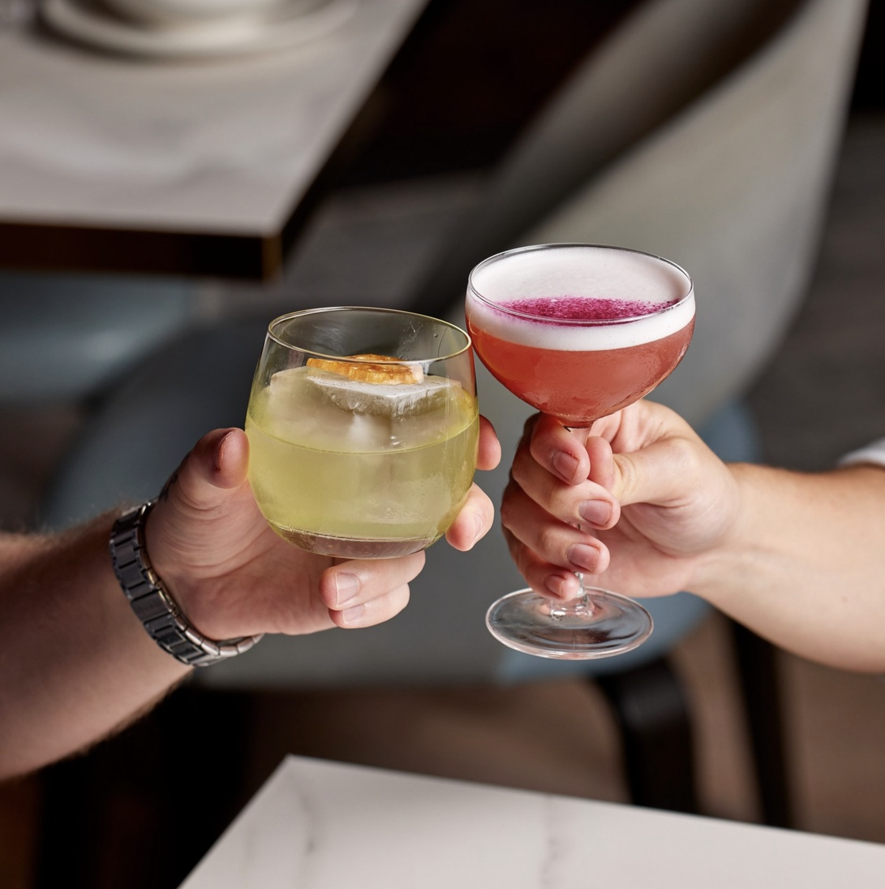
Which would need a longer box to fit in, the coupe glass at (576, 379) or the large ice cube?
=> coupe glass
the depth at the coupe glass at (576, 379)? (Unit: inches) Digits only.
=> 28.1
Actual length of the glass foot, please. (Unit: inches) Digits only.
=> 2.9
